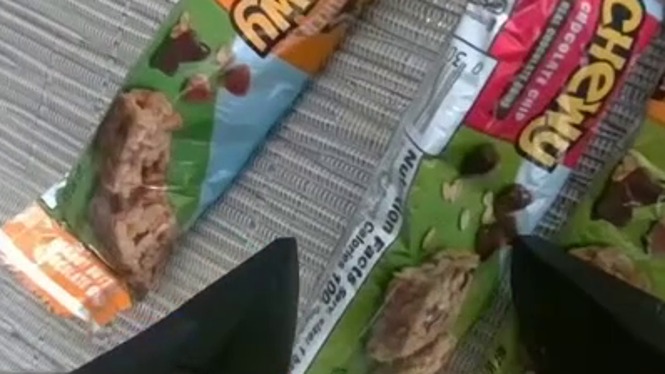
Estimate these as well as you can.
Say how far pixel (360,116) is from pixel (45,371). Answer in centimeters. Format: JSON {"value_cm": 13.3}
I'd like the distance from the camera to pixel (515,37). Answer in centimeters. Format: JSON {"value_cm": 8.8}
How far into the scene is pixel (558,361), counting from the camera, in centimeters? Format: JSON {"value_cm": 8.4}
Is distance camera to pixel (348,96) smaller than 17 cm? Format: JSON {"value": true}
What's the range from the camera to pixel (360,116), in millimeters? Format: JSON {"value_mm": 124}
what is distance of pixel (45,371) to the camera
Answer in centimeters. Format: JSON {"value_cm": 17.6}
